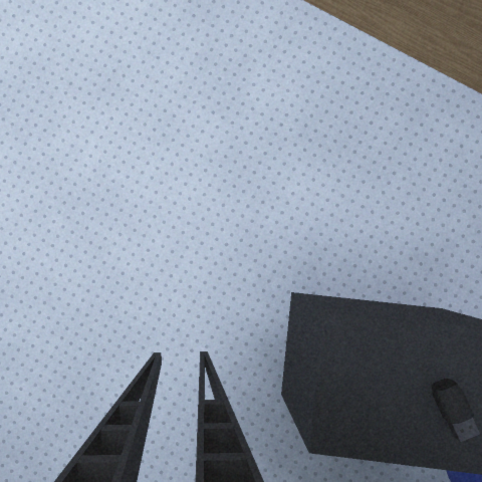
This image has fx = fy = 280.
To line the gripper up with the spot at pixel (453, 289), it needs to move 21.3 centimetres to the right.
The off-center distance of the plug seen at (455, 409) from the gripper centerline is 14.7 centimetres to the right.
The side offset from the fingertips to the box seen at (389, 378) works out to 11.8 centimetres to the right.
Lining my fingers up with the spot at pixel (386, 329) takes a sideways move of 11.6 centimetres to the right.
To line the gripper up with the plug seen at (455, 409) in its own frame, it must move 6.0 centimetres down.
